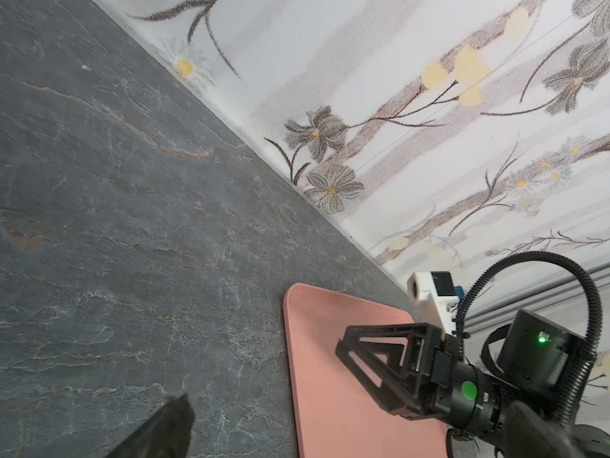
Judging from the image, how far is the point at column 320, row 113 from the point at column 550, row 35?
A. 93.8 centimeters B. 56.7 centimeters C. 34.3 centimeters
C
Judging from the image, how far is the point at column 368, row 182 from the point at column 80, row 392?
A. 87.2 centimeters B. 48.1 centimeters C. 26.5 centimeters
B
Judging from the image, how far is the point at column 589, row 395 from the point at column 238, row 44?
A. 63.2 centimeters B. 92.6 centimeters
B
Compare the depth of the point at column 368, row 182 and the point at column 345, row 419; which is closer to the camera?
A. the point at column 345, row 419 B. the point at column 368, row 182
A
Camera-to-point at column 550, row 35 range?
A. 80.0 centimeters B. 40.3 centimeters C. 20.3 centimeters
B
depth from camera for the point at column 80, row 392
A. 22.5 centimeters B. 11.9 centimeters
A
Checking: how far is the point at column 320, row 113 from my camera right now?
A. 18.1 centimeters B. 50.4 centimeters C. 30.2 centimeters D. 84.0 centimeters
B
